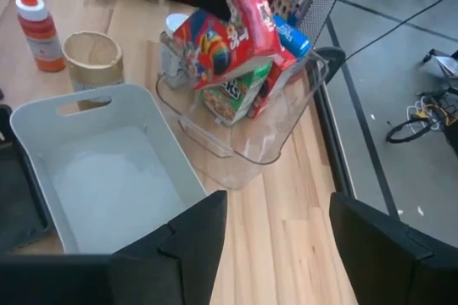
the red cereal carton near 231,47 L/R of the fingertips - left
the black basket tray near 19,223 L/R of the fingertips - left
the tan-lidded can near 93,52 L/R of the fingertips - left
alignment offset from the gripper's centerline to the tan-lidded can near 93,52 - left 19.6 centimeters and up 5.6 centimeters
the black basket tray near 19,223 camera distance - 29.1 centimeters
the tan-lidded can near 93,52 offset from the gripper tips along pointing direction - 23.1 centimeters
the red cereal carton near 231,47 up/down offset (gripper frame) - up 6.0 centimeters
